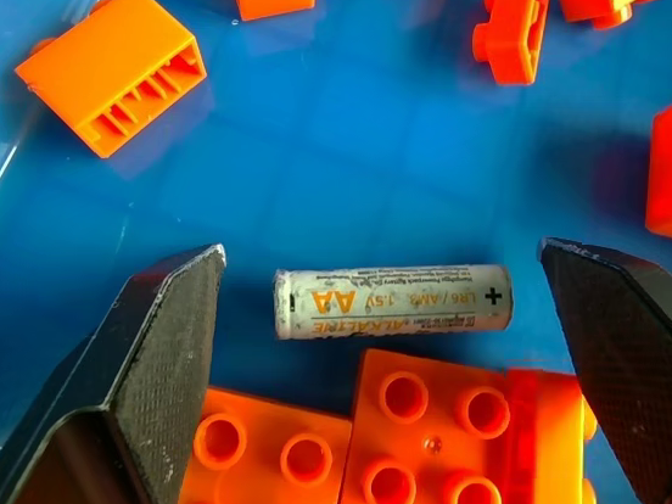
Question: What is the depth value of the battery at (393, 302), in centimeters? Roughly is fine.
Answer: approx. 9 cm

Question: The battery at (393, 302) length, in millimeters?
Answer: approx. 47 mm

